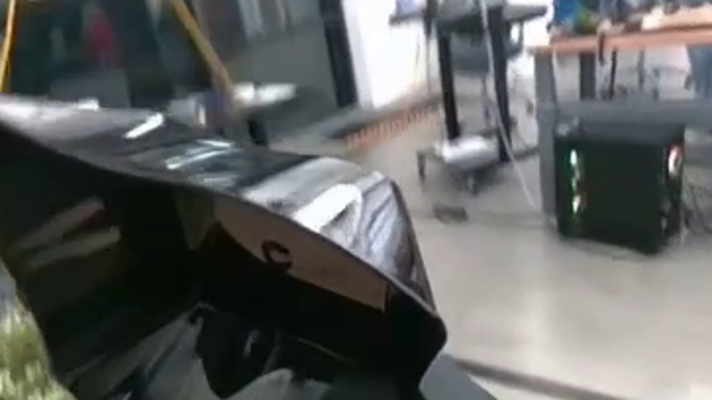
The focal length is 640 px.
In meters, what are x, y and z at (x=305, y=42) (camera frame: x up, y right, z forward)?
(1.218, -0.400, 5.071)

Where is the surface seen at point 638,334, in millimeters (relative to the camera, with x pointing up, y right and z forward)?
(-461, 965, 2159)

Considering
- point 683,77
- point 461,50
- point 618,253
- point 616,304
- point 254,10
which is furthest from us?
point 254,10

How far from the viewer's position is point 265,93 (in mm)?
3271

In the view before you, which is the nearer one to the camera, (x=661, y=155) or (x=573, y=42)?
(x=661, y=155)

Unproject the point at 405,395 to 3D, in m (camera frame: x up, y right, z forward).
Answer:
(-0.026, 0.007, 0.084)

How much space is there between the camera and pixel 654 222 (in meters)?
2.607

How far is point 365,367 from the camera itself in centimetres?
9.3

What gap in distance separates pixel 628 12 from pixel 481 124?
4.454ft

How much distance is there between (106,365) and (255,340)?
0.035 meters

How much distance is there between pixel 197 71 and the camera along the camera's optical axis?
14.178ft

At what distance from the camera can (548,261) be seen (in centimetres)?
274.6

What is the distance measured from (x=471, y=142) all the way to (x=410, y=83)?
1.681m

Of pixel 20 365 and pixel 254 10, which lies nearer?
pixel 20 365

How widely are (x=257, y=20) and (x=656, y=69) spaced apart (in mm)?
2749

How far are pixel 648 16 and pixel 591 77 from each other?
435mm

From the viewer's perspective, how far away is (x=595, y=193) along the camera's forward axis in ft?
9.044

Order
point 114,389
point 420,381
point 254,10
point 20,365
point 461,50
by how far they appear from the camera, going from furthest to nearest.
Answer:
1. point 254,10
2. point 461,50
3. point 20,365
4. point 114,389
5. point 420,381

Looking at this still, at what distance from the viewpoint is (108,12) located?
12.698 feet

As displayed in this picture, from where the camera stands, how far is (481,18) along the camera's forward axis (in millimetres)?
3312

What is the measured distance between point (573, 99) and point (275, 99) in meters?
1.441

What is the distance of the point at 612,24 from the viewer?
283.8 centimetres

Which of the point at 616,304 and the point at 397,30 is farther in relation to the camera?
the point at 397,30
